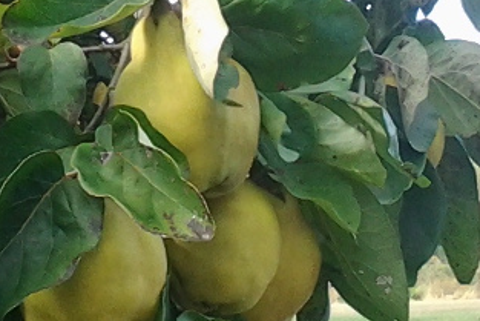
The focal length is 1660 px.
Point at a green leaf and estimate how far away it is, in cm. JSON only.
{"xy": [28, 241], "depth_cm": 81.3}
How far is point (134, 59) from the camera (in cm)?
87.1
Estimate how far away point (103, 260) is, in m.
0.835
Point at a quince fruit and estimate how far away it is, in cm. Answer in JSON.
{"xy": [189, 103], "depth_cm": 84.5}
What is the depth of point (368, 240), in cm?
101.5
